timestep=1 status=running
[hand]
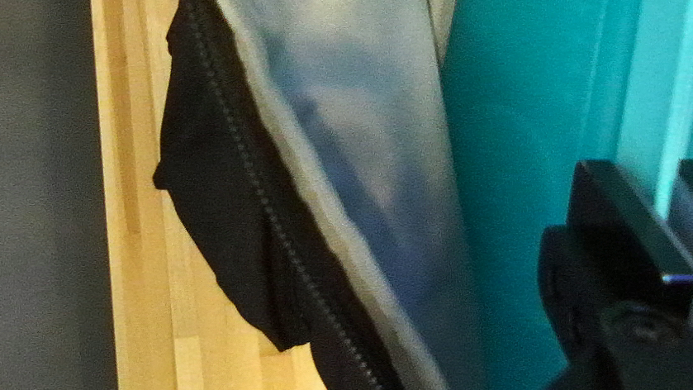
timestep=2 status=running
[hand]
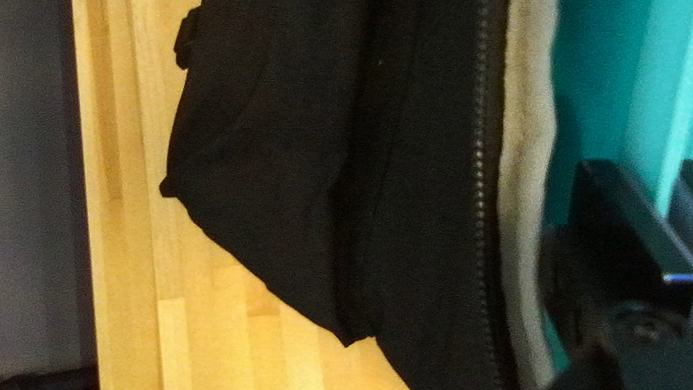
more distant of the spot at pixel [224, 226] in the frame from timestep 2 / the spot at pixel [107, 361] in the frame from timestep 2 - The spot at pixel [107, 361] in the frame from timestep 2.
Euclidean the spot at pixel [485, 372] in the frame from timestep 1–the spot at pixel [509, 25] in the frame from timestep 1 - 8.1 cm.
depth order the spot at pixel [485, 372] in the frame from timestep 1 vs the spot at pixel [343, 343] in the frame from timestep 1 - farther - The spot at pixel [485, 372] in the frame from timestep 1.
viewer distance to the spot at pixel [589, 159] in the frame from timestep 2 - 16.0 cm.
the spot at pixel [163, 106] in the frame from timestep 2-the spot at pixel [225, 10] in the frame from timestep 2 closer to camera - The spot at pixel [225, 10] in the frame from timestep 2.
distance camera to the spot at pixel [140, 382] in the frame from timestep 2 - 60.1 cm.
